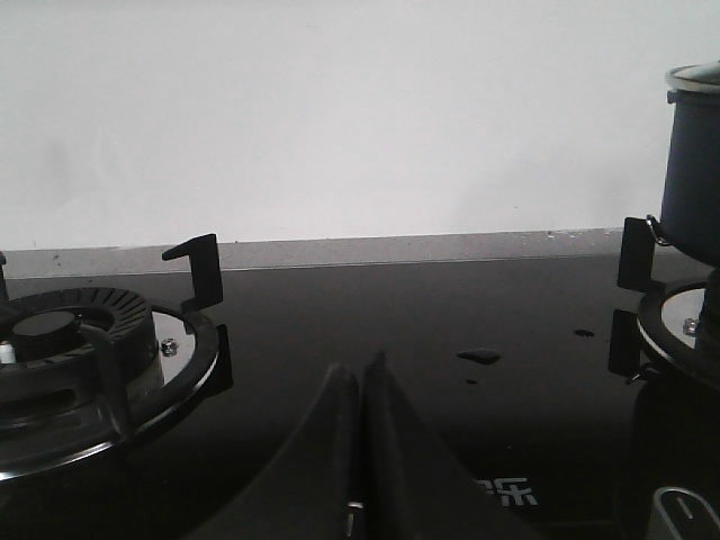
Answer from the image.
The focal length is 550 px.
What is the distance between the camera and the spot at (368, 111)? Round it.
0.54 m
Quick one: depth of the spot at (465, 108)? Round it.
0.54 m
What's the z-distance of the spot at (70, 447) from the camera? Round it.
0.26 m
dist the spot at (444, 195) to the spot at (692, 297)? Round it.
0.25 m
